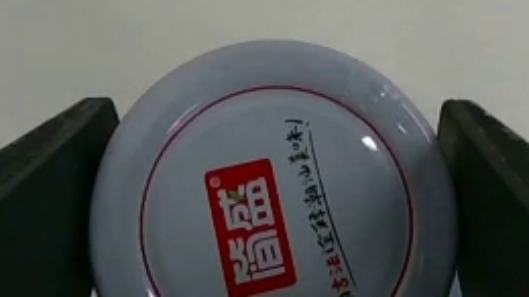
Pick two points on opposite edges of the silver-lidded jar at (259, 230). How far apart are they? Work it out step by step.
Physical span ≈ 6.0 cm
Edges: (92, 230), (456, 230)
Span in the image = 456 − 92 = 364 px
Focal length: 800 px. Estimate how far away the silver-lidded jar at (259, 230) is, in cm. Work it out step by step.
Depth = focal length × physical span ÷ span in the image = 800 × 6.0 ÷ 364 = 13.2 cm
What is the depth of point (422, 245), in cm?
13.1
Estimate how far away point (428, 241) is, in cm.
13.1
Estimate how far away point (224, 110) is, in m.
0.136
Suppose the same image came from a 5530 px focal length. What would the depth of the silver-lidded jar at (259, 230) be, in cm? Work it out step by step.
Depth = focal length × physical span ÷ span in the image = 5530 × 6.0 ÷ 364 = 91.2 cm
